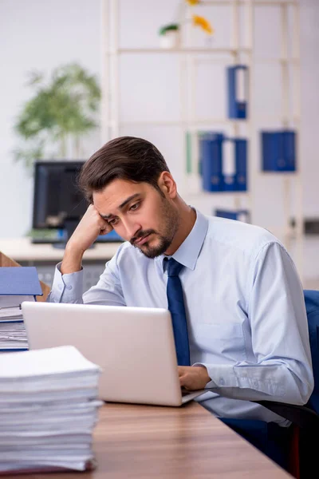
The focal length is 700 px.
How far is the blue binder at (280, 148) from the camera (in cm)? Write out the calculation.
Edge pixels: (278, 130), (278, 172)
Physical span ≈ 33.5 cm
Span in pixels = 172 − 130 = 42 px
Distance from the camera = focal length × physical span ÷ span in pixels = 700 × 33.5 ÷ 42 = 558.3 cm
